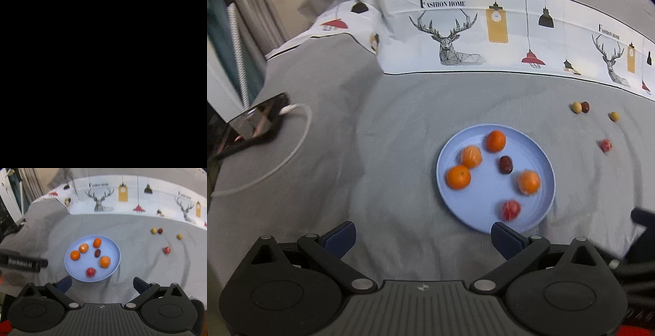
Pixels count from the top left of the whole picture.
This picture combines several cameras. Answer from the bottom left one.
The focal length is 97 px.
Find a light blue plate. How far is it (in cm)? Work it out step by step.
Position in the image: (74, 267)
Edges: (65, 267), (119, 250)
Span in pixels = sqrt((119 - 65)**2 + (267 - 250)**2) = 57 px
True span ~ 19.8 cm
Depth = focal length * true span / span in pixels = 97 * 19.8 / 57 = 33.7 cm
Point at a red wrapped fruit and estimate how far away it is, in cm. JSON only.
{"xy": [90, 272], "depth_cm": 29.4}
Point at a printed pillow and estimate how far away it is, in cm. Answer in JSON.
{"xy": [122, 196], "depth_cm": 53.0}
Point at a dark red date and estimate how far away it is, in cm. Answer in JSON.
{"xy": [160, 230], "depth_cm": 39.1}
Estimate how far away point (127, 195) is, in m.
0.522
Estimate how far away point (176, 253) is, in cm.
32.1
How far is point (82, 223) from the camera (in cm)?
48.7
